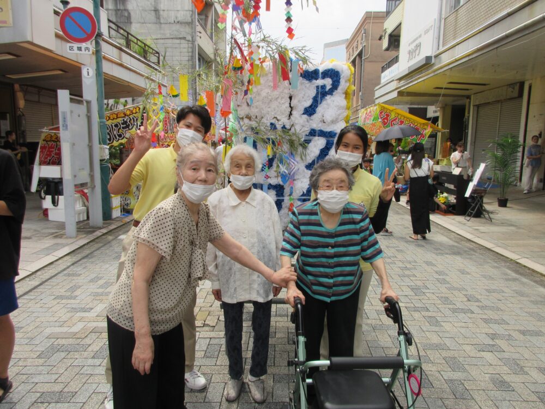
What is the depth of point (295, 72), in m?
3.135
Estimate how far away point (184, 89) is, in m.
3.293
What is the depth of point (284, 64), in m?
3.023
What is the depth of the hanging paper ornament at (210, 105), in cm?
306.2
